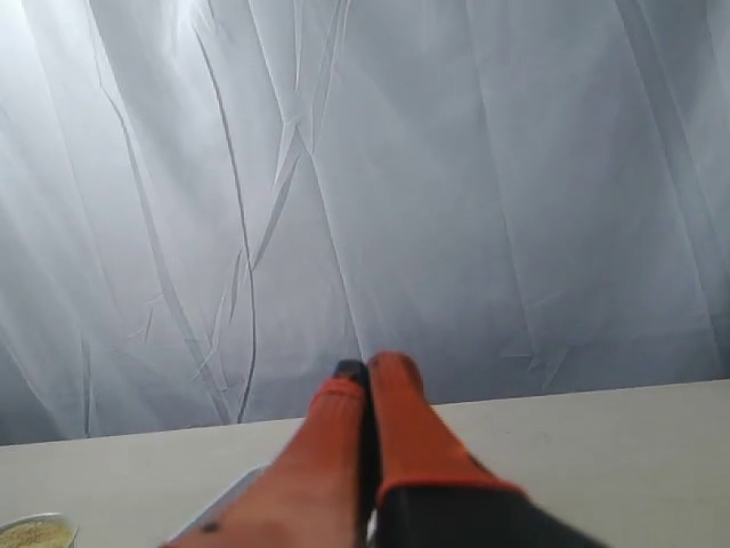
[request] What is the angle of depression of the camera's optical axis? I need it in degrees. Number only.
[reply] 12
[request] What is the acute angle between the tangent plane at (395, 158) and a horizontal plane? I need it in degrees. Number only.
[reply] 88
